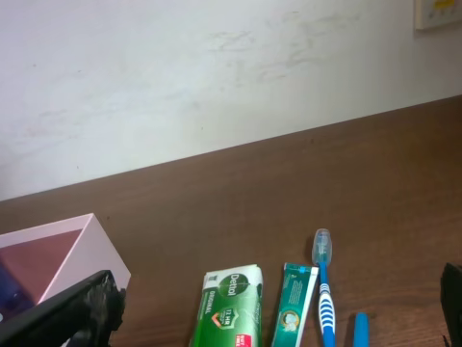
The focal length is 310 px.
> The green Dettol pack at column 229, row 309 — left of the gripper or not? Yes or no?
yes
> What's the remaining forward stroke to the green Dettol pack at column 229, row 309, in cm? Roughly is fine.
Roughly 11 cm.
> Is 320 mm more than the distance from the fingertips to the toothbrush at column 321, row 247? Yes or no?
yes
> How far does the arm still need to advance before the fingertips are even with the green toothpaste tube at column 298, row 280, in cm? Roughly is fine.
15 cm from the fingertips.
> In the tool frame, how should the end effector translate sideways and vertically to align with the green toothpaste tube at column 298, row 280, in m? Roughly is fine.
It's 0.03 m right and 0.14 m down.
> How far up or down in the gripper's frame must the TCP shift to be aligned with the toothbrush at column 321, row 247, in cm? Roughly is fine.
Move 13 cm down.
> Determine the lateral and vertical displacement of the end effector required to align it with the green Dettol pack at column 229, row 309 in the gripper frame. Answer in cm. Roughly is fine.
Move 3 cm left and 14 cm down.
